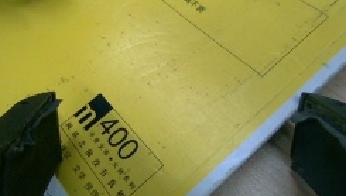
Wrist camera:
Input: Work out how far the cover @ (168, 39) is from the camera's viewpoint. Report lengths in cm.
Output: 10.4 cm.
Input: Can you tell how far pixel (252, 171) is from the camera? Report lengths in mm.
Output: 111 mm.
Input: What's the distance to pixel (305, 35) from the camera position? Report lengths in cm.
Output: 11.1 cm.
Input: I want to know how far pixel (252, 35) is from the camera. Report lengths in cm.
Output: 10.7 cm.
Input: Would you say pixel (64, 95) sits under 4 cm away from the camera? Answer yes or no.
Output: No.
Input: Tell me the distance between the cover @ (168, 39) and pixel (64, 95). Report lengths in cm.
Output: 4.0 cm.
